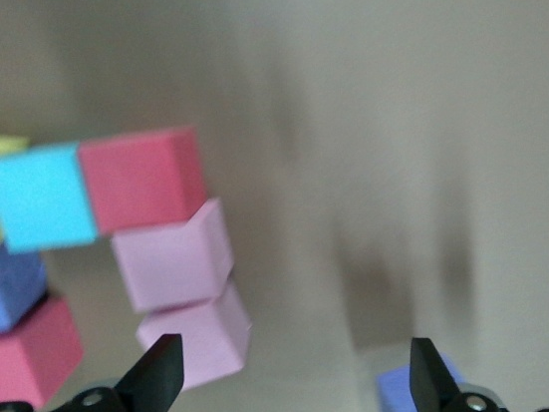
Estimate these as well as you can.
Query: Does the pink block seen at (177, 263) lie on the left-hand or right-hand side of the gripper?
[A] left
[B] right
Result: [A]
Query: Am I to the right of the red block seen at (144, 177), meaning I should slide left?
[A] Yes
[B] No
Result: [A]
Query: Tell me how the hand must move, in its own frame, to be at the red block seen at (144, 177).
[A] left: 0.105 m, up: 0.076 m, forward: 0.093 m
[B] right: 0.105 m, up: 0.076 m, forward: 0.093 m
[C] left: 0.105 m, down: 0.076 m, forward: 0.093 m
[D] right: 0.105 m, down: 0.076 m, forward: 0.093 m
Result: [A]
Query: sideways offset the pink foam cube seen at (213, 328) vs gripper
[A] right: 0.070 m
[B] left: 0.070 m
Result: [B]
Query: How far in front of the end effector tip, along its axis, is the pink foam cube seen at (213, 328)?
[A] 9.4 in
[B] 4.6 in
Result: [B]
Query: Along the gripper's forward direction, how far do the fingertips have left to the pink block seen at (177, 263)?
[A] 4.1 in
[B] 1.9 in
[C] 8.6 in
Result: [A]
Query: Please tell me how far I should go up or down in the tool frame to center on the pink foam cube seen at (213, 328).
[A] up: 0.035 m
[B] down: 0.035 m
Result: [B]
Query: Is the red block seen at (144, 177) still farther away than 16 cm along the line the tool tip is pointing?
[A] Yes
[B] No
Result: [B]
